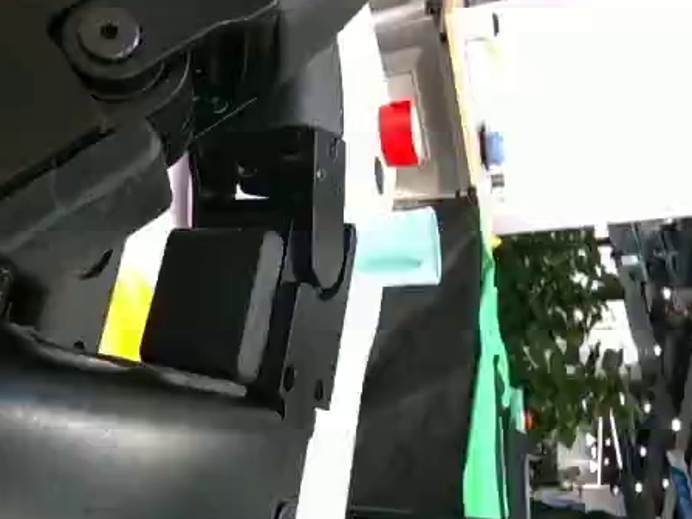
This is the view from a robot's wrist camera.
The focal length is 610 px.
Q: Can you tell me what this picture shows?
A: It is a sideways view past black gripper parts toward a pale turquoise cup, a red and white round object, a black surface and a strip of green, with leafy plants and small lights in the background.
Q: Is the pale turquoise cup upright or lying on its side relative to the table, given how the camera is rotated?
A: Hard to tell from this view
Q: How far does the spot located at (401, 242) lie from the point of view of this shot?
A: 59.6cm
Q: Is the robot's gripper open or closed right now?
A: I can't tell for sure, because the fingertips aren't clearly visible in this view.
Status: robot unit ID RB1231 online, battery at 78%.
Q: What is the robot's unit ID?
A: RB1231
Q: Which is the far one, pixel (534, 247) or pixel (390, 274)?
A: pixel (534, 247)
